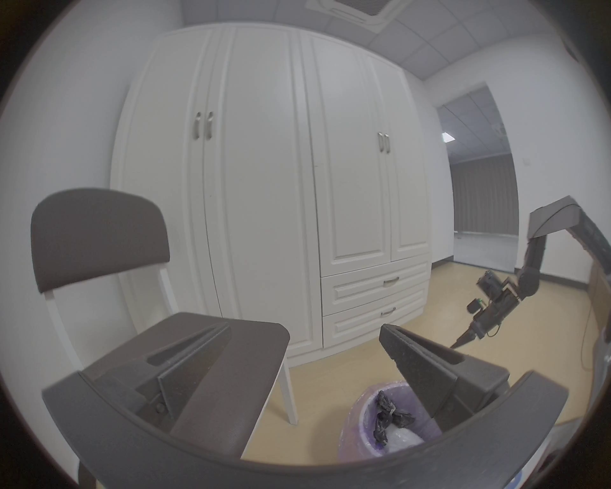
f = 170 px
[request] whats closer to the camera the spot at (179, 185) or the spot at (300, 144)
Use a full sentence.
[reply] Of the spot at (179, 185) and the spot at (300, 144), the camera is closer to the spot at (179, 185).
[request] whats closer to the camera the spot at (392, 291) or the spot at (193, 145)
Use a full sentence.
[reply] Of the spot at (392, 291) and the spot at (193, 145), the camera is closer to the spot at (193, 145).
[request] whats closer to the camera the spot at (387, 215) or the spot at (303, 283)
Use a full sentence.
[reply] Of the spot at (387, 215) and the spot at (303, 283), the camera is closer to the spot at (303, 283).
